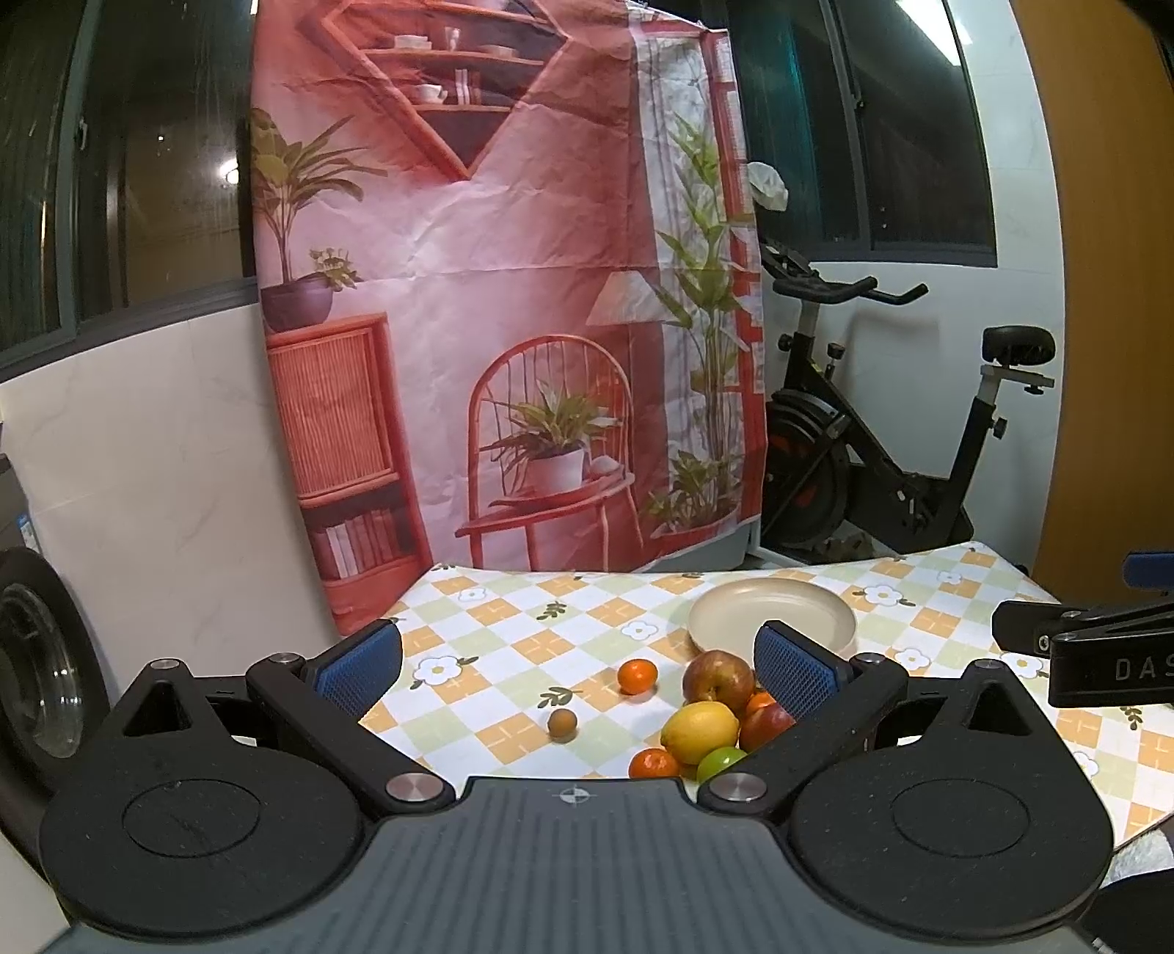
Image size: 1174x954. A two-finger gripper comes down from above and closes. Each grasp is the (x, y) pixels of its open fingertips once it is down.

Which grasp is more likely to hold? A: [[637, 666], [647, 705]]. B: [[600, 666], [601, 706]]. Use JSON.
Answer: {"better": "A", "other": "misses"}

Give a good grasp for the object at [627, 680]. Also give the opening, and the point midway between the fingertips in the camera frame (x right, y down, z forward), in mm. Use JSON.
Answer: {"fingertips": [[619, 699], [663, 674]], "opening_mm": 58, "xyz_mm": [65, 191, 530]}

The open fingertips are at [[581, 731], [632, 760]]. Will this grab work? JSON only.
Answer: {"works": false, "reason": "misses"}

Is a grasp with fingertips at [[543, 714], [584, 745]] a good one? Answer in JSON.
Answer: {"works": true}

